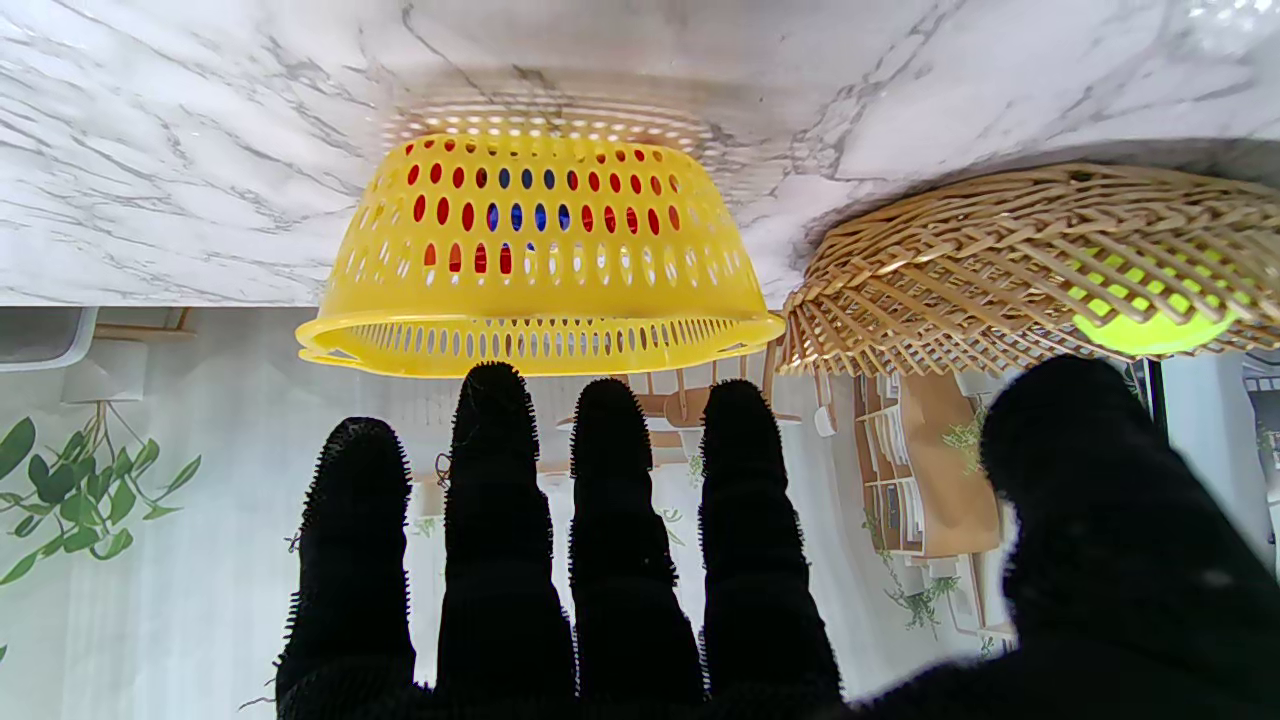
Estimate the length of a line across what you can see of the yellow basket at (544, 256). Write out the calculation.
Physical span ≈ 12.8 cm
Edge pixels: (338, 255), (746, 255)
Span in the image = 746 - 338 = 408 px
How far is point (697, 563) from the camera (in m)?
0.705
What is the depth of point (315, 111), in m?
0.168
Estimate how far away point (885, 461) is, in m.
0.950
